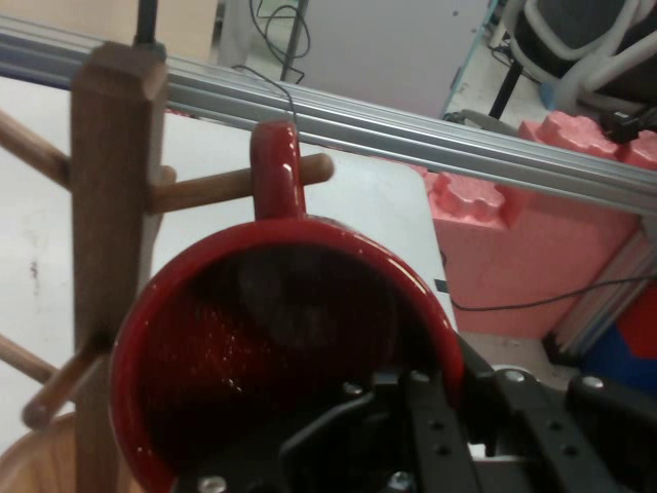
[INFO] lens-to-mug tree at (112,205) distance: 19.8 cm
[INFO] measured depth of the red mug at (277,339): 20.0 cm
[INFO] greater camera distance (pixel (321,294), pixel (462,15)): pixel (462,15)
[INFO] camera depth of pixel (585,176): 105.2 cm
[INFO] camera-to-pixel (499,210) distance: 119.2 cm
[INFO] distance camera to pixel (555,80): 149.7 cm
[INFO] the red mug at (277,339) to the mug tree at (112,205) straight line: 6.7 cm
